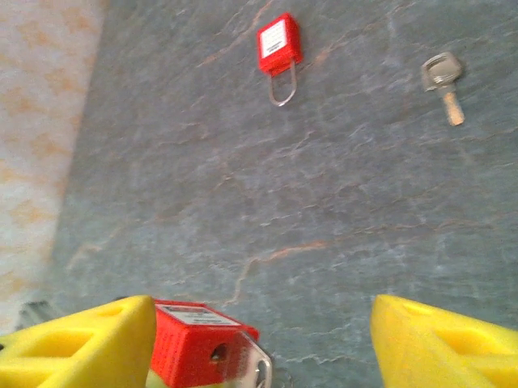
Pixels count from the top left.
Q1. The thin metal key seen at <441, 69>: lateral and vertical shift needed to align the TCP?
A1. 12.2 centimeters to the right and 5.4 centimeters up

Q2. How much do the fingers need to go left or right to get in line with the red padlock seen at <279, 50>?
A2. 1.6 centimeters to the right

Q3. How far forward of the tool tip is the thin metal key seen at <441, 69>, along the tool axis?
A3. 16.1 centimeters

